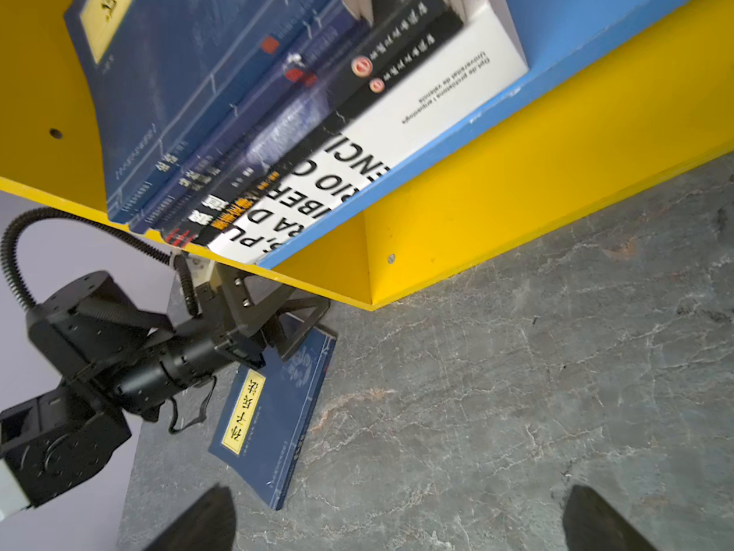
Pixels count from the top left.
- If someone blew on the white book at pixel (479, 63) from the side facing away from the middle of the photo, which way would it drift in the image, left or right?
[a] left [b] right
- a
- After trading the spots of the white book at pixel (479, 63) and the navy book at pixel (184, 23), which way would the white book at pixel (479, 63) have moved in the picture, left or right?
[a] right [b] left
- b
